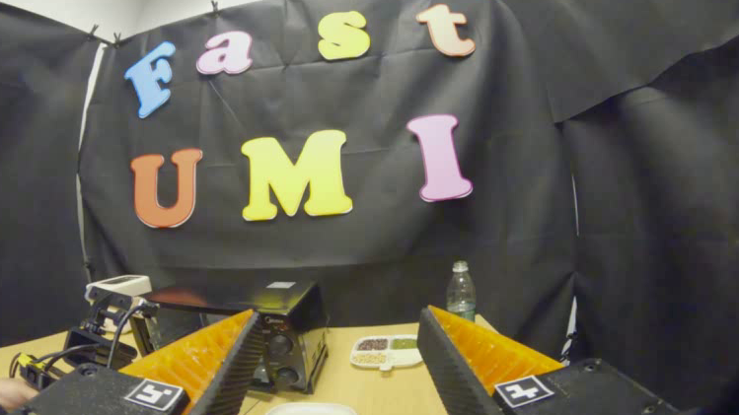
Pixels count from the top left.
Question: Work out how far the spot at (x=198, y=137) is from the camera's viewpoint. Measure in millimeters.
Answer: 984 mm.

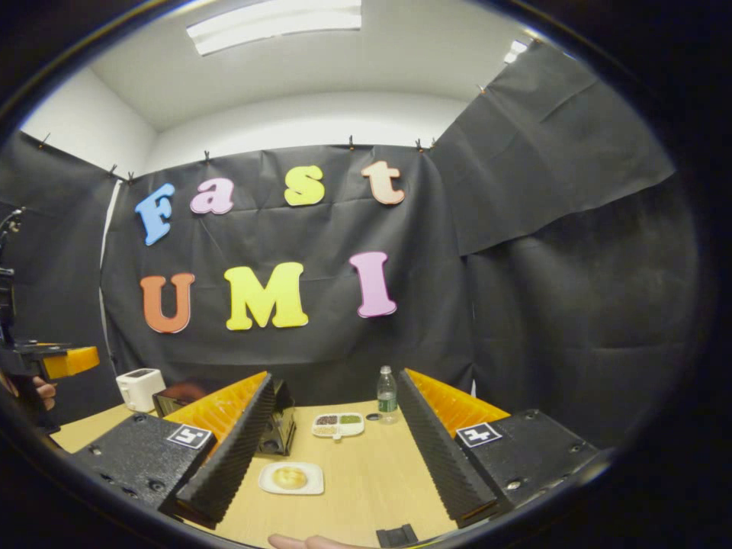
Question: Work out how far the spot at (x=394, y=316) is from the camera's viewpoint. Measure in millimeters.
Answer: 1036 mm.

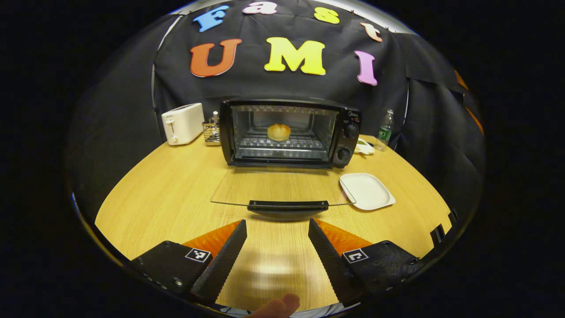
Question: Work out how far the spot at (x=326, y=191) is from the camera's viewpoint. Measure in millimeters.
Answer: 294 mm.

